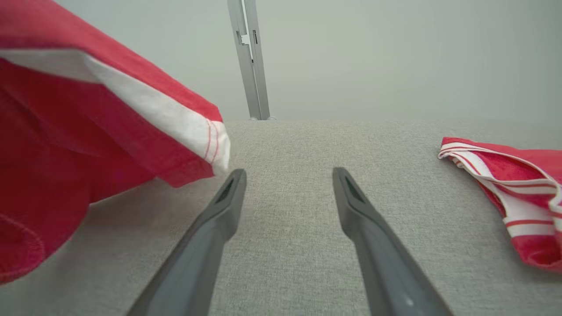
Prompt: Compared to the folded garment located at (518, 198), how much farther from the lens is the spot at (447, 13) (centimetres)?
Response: 31.4 centimetres

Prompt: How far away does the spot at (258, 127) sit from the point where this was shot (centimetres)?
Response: 38.8 centimetres

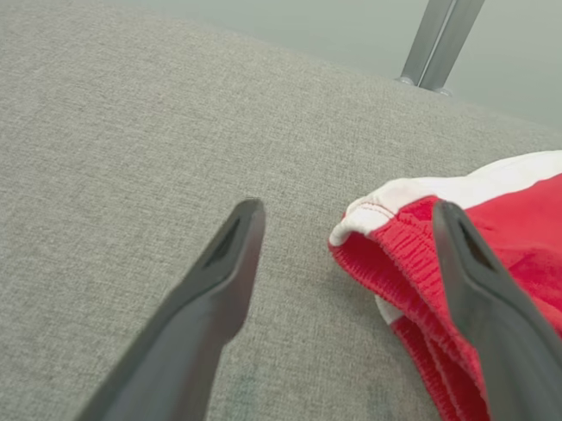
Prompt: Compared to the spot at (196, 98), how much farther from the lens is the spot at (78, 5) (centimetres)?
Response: 7.8 centimetres

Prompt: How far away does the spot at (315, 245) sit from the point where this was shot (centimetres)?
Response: 19.7 centimetres

